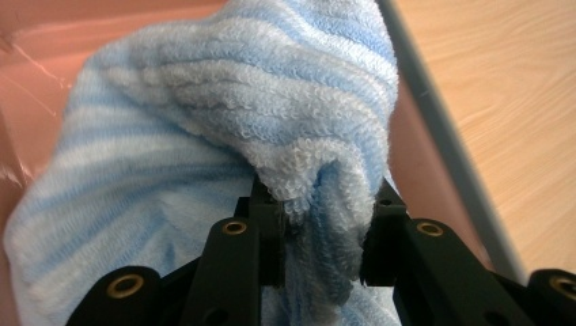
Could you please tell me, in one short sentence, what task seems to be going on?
The gripper seems to be picking up or placing a piece of cloth.
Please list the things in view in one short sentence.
In view are a striped towel, a pinkish container, a wood-grain surface and the black gripper jaws.
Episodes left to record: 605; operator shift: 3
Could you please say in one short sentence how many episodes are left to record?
There are 605 episodes left to record.
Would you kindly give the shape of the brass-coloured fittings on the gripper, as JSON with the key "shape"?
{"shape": "round"}
Depth estimate for the towel at 319,197, please.
7.8 centimeters
